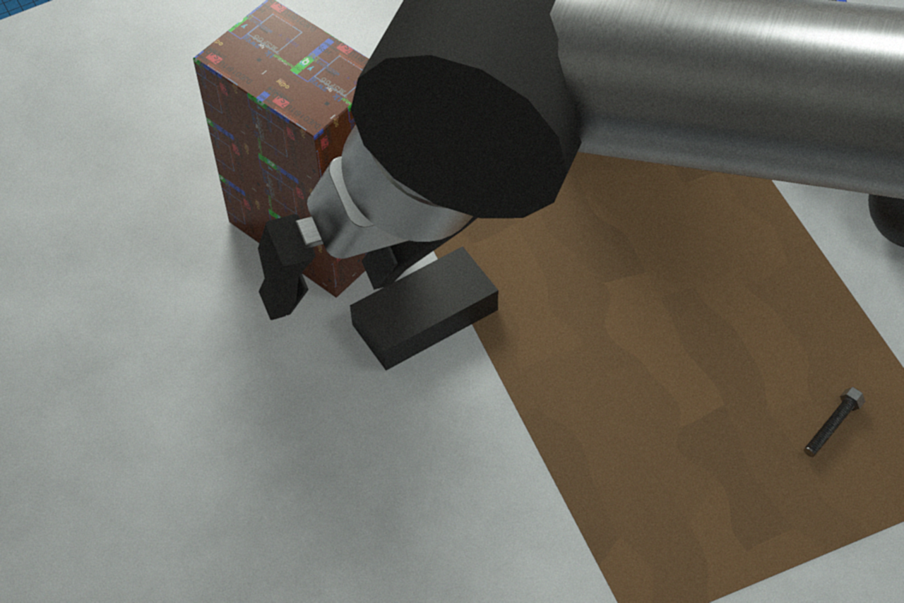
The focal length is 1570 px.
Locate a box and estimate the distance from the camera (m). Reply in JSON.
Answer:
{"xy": [279, 121], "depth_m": 0.921}

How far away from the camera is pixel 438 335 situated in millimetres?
1008

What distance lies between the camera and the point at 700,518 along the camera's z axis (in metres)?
0.938

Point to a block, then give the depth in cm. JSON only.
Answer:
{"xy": [424, 308], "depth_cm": 100.3}

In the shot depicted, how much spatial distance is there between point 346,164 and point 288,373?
321mm

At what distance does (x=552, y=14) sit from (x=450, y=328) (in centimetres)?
44.0

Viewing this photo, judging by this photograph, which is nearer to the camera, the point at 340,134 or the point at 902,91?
the point at 902,91

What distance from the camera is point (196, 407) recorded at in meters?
0.991

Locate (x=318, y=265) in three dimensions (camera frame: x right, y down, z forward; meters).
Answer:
(-0.086, -0.024, 1.020)

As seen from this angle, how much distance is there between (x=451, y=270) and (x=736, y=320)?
0.616 ft

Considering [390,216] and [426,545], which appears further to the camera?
[426,545]

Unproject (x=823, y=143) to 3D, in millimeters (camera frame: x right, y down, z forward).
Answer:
(132, -56, 559)

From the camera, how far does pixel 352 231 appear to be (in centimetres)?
71.4

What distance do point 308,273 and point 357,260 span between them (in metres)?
0.036

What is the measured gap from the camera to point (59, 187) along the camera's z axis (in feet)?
3.596

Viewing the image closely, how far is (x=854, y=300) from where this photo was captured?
102.7 cm

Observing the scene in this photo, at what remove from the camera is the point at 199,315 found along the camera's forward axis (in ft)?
3.384

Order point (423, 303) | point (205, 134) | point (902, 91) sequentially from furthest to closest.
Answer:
1. point (205, 134)
2. point (423, 303)
3. point (902, 91)

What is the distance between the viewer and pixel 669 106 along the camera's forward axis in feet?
1.887
